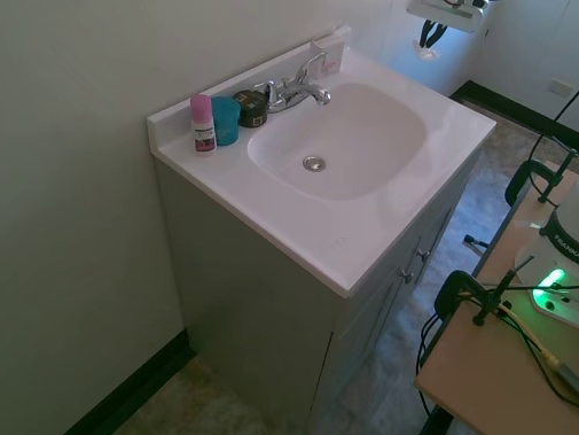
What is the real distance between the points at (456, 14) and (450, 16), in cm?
1.8
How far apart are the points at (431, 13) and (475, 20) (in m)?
0.113
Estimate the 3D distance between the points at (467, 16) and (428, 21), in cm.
9.7
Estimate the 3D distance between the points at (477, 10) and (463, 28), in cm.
5.9
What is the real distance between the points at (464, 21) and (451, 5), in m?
0.069
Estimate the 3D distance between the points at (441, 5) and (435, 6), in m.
0.017
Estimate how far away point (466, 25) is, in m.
1.165
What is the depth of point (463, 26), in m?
1.168
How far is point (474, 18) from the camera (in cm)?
114.8
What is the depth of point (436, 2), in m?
1.127
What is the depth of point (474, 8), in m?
1.119
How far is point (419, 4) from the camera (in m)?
1.130
